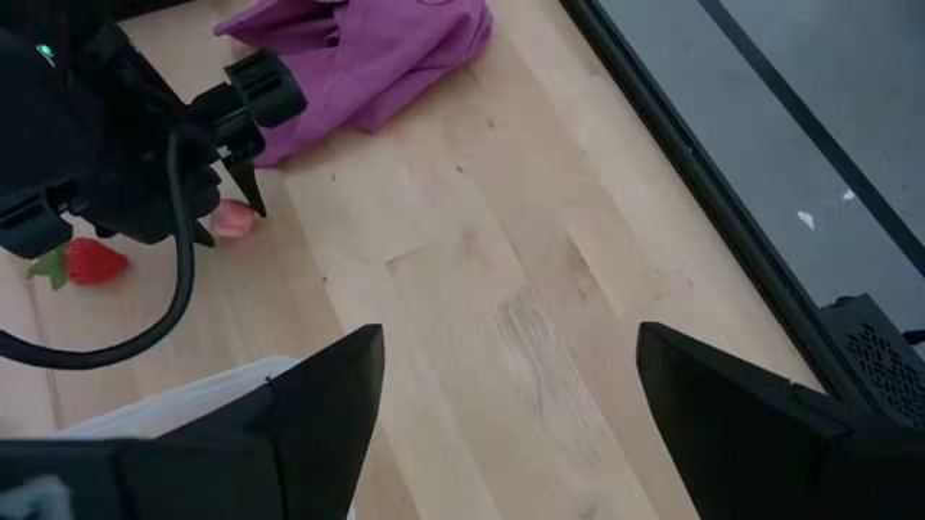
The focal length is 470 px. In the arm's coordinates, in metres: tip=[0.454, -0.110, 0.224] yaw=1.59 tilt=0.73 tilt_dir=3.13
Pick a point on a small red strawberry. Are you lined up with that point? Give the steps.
Small red strawberry: at (81, 262)
Spot straight below the gripper: (470, 410)
Error right in the picture ≈ -0.269 m
Error up in the picture ≈ 0.094 m
Picture right, in the arm's axes = (cos(yaw), sin(yaw)) = (cos(1.59), sin(1.59)) = (-0.019, 1.000)
Picture up, in the arm's axes = (-sin(yaw), cos(yaw)) = (-1.000, -0.019)
Move = error right × picture right + error up × picture up = -0.269 × (-0.019, 1.000) + 0.094 × (-1.000, -0.019) = (-0.089, -0.271) m
Goal = tip + move = (0.454, -0.110) + (-0.089, -0.271) = (0.365, -0.381) m
Distance to move = √((-0.089)² + (-0.271)²) = 0.285 m
Lined up (within 0.02 m)? 0.285 ≥ 0.02, so no
